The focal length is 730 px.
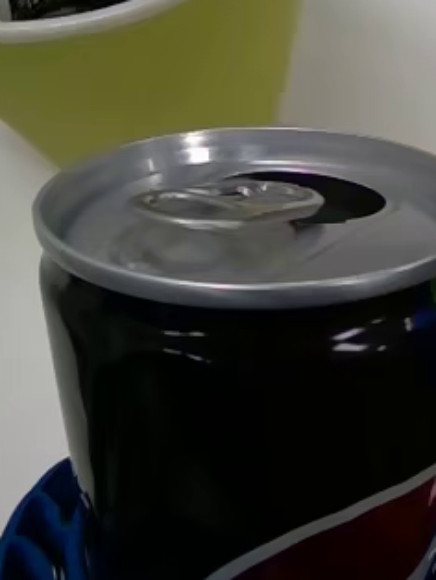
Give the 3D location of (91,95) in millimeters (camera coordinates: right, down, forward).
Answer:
(-46, -71, 261)

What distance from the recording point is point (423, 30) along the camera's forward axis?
0.434 m

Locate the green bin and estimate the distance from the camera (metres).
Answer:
(119,61), 0.239 metres

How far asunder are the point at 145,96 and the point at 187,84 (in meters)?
0.017

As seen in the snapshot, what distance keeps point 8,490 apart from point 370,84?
12.10 inches

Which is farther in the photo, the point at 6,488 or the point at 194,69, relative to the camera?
the point at 6,488

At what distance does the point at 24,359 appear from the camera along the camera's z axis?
0.414m

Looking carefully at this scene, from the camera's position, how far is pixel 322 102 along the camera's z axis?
431 millimetres

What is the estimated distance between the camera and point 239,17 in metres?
0.243

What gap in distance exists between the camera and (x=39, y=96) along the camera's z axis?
0.261 meters

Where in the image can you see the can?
(259, 449)

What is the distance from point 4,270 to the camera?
428 millimetres

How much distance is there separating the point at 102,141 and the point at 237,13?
96 millimetres

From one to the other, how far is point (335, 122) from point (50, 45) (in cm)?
24.3

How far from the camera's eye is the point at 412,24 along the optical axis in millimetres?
435

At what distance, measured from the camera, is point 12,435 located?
404 mm

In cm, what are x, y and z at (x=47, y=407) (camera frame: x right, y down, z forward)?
(-9.2, 6.2, 40.6)
